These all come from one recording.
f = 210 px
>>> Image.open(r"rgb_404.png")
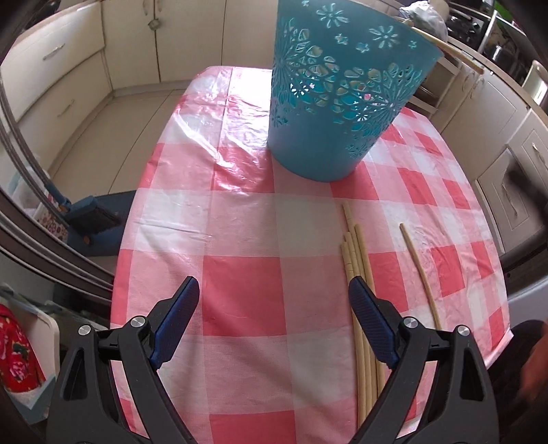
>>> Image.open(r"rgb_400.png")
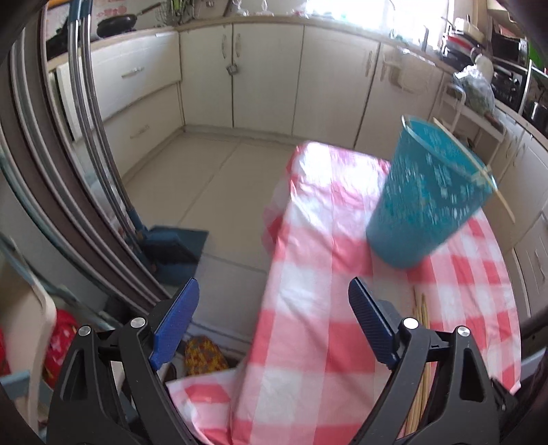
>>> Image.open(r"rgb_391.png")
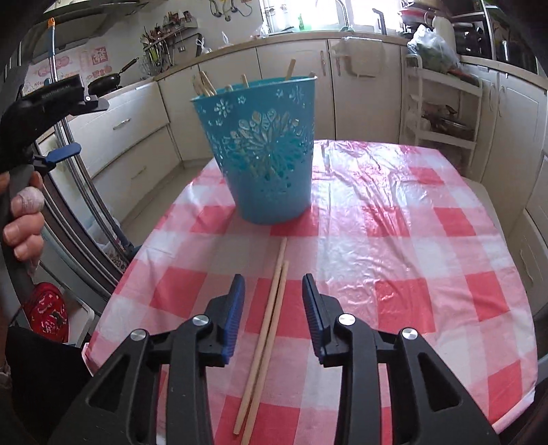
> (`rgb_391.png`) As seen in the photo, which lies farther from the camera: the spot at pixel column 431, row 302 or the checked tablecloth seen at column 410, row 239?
That's the checked tablecloth seen at column 410, row 239.
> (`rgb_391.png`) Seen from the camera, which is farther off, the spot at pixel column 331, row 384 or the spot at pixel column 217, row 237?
Looks like the spot at pixel column 217, row 237.
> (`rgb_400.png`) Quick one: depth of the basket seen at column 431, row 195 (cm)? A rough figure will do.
It's roughly 15 cm from the lens.
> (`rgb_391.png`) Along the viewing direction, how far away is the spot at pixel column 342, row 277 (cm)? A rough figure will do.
Around 18 cm.
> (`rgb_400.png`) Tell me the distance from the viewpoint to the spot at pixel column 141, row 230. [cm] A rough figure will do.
46 cm, roughly.
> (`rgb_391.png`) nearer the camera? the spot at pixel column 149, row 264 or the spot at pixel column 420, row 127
the spot at pixel column 149, row 264
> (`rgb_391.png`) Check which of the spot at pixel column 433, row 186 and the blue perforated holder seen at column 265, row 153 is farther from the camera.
The spot at pixel column 433, row 186 is the farther one.
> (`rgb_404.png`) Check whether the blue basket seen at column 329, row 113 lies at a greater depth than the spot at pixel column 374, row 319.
yes
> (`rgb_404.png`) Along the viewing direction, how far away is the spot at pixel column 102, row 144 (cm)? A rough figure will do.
It's roughly 71 cm from the lens.
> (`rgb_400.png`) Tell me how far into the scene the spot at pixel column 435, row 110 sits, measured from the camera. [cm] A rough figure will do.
74 cm, roughly.
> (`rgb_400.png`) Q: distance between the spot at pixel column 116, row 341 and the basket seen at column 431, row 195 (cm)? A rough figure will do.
About 24 cm apart.
